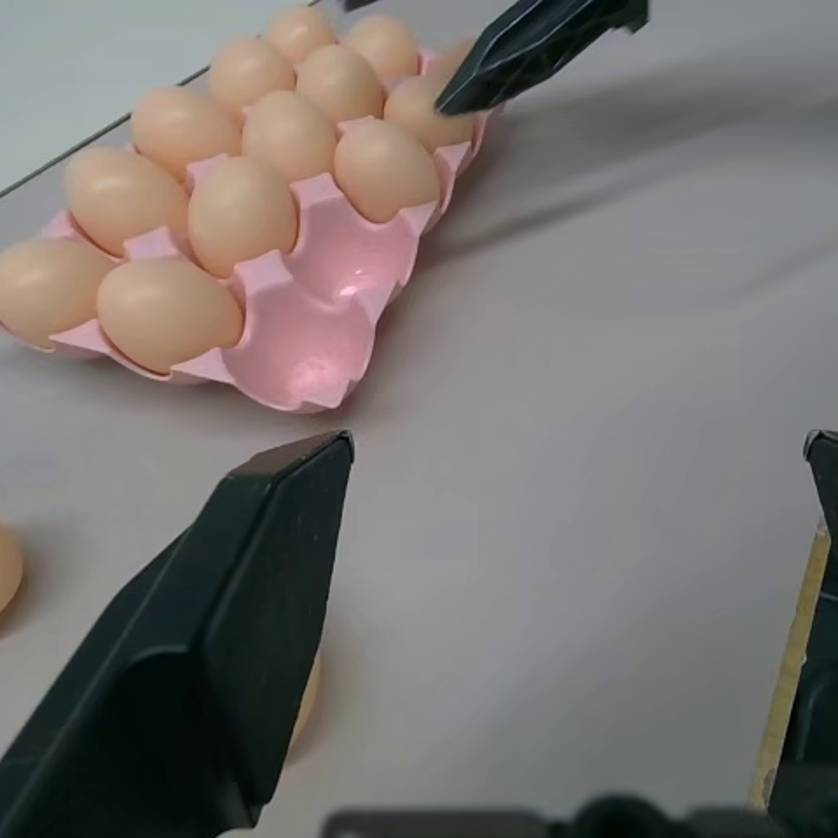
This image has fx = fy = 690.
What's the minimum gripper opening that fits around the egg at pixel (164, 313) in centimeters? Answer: 3.9 cm.
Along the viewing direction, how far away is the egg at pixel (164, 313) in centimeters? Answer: 21.6 cm.
